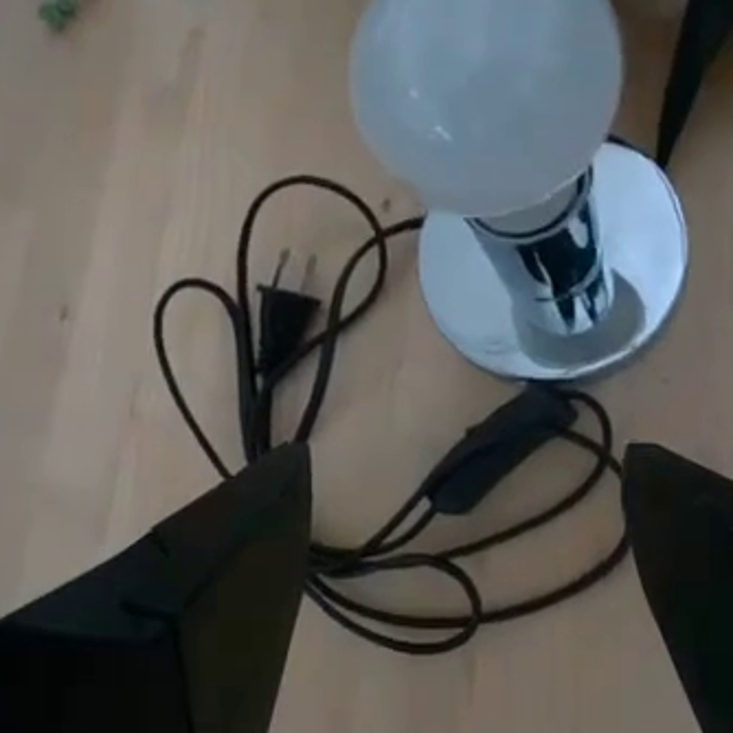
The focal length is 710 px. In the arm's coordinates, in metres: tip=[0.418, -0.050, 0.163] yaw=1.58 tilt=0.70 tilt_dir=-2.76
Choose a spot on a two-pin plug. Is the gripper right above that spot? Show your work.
Two-pin plug: pixel (284, 314)
Spot straight below the gripper: (565, 526)
Offset right in the picture ~ -0.113 m
Offset up in the picture ~ 0.093 m
Picture right, in the arm's axes = (cos(yaw), sin(yaw)) = (cos(1.58), sin(1.58)) = (-0.009, 1.000)
Picture up, in the arm's axes = (-sin(yaw), cos(yaw)) = (-1.000, -0.009)
Move = offset right * picture right + offset up * picture up = -0.113 * (-0.009, 1.000) + 0.093 * (-1.000, -0.009) = (-0.092, -0.114) m
Goal = tip + move = (0.418, -0.050) + (-0.092, -0.114) = (0.326, -0.164) m
Length of the move = sqrt((-0.092)**2 + (-0.114)**2) = 0.146 m
Lined up (within 0.02 m)? 0.146 >= 0.02, so no
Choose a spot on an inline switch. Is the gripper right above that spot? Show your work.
Inline switch: pixel (481, 448)
Spot straight below the gripper: (565, 526)
Offset right in the picture ~ -0.028 m
Offset up in the picture ~ 0.029 m
Picture right, in the arm's axes = (cos(yaw), sin(yaw)) = (cos(1.58), sin(1.58)) = (-0.009, 1.000)
Picture up, in the arm's axes = (-sin(yaw), cos(yaw)) = (-1.000, -0.009)
Move = offset right * picture right + offset up * picture up = -0.028 * (-0.009, 1.000) + 0.029 * (-1.000, -0.009) = (-0.029, -0.028) m
Goal = tip + move = (0.418, -0.050) + (-0.029, -0.028) = (0.389, -0.078) m
Length of the move = sqrt((-0.029)**2 + (-0.028)**2) = 0.040 m
Lined up (within 0.02 m)? 0.040 >= 0.02, so no
